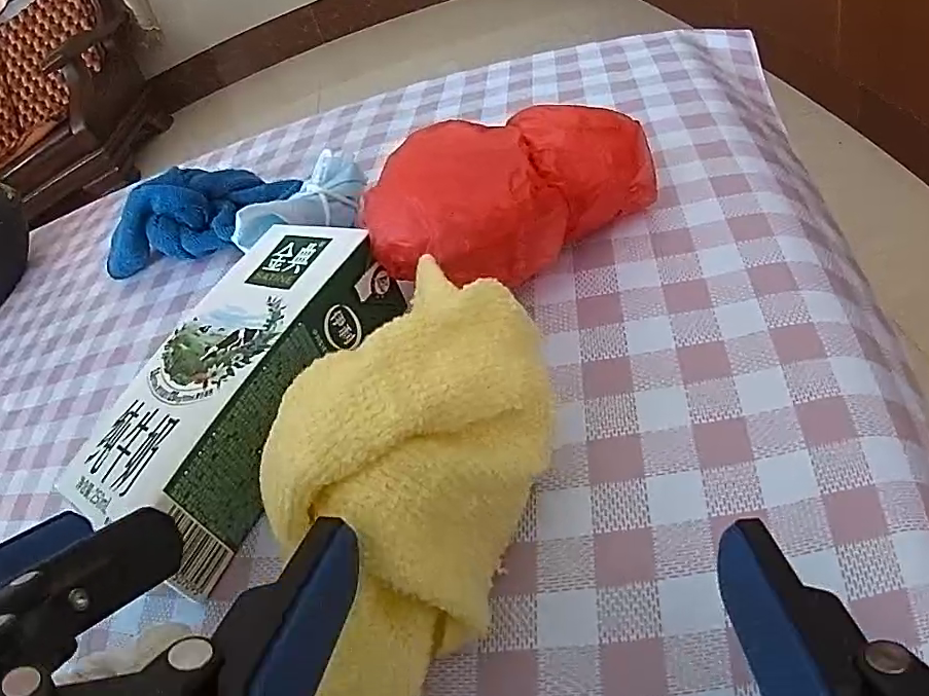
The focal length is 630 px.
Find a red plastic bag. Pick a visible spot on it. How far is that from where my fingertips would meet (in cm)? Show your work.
Where the fingertips would meet: at (541, 534), depth ≈ 12.9 cm
Red plastic bag: at (491, 202), depth ≈ 19.2 cm
Ahead = object depth - fingertip depth = 19.2 - 12.9 = 6.3 cm
Right of the fingertips ≈ -1.5 cm
Down from the fingertips ≈ -8.6 cm
Total distance = √(ahead² + right² + down²) = √(6.3² + (-1.5)² + (-8.6)²) = 10.8 cm
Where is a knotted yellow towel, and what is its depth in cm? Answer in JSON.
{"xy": [417, 434], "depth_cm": 13.0}
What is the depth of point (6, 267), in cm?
36.1
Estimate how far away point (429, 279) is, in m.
0.157
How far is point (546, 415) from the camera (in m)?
0.149
